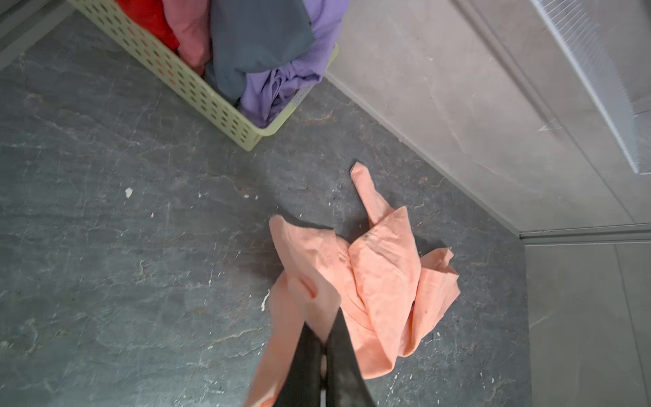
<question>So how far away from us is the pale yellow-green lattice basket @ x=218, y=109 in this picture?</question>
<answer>It's about 27.9cm away.</answer>
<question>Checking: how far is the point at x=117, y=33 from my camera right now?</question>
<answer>Maybe 27.1cm.</answer>
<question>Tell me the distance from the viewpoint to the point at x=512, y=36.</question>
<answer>I'd estimate 34.6cm.</answer>
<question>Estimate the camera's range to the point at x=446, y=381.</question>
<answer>44.0cm or so.</answer>
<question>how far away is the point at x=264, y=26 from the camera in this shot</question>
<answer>About 24.4cm from the camera.</answer>
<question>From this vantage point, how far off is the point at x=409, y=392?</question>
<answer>The depth is 39.3cm.</answer>
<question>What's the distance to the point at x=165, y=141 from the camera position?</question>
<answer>Roughly 29.1cm from the viewpoint.</answer>
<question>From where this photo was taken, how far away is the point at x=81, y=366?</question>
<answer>About 21.7cm.</answer>
